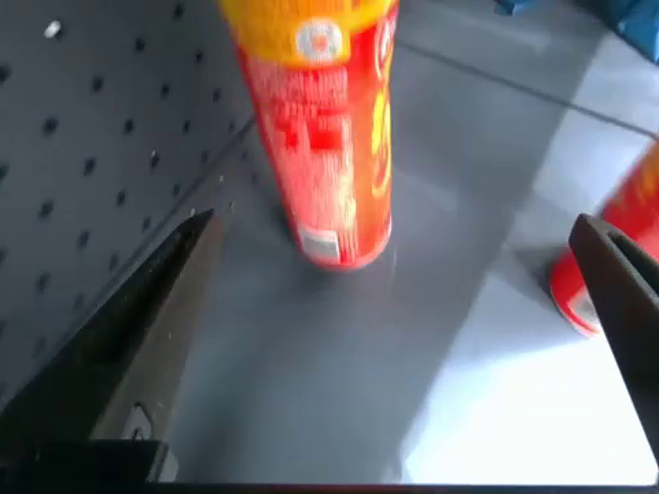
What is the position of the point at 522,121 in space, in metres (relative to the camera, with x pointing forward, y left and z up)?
(0.337, -0.148, 0.096)

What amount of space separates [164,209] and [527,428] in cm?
22.8

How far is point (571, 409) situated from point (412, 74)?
0.899ft

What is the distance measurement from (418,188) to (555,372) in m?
0.147

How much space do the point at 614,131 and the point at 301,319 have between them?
0.882ft

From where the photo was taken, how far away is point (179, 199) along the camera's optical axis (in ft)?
0.830

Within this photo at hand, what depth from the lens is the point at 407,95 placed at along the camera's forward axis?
359mm

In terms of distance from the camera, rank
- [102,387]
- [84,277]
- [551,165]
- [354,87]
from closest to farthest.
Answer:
[102,387], [354,87], [84,277], [551,165]

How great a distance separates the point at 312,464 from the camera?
0.784 ft

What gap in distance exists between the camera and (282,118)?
0.174 meters

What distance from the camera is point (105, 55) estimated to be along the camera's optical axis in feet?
0.591

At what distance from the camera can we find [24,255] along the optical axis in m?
0.189

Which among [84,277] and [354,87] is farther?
[84,277]

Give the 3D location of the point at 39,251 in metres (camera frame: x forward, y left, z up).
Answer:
(0.194, 0.119, -0.002)

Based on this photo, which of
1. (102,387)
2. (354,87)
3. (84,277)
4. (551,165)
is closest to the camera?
(102,387)

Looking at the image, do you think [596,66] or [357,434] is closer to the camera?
[357,434]

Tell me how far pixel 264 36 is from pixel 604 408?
0.818 ft

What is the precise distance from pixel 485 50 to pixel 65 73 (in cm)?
32.6

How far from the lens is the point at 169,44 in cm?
20.3

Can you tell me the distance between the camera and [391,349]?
0.866 ft

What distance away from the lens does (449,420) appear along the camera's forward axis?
24.3 cm

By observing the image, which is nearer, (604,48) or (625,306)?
(625,306)

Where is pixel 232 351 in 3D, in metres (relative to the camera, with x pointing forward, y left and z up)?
(0.271, 0.056, -0.062)
